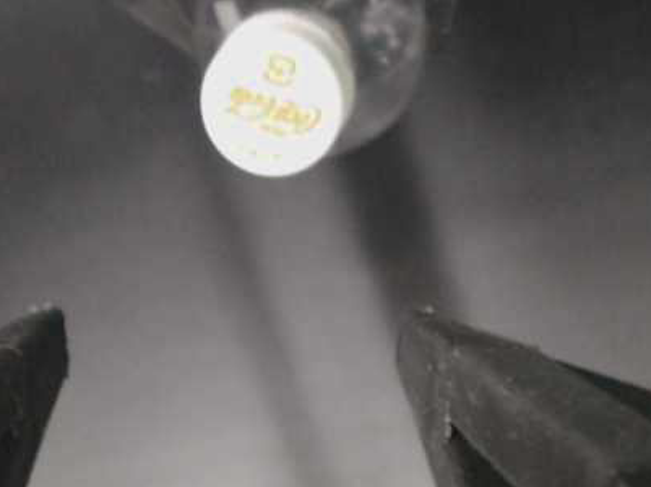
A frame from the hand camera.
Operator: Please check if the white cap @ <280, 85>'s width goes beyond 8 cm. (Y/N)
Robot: N.
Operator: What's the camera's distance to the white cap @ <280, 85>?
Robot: 22.7 cm.
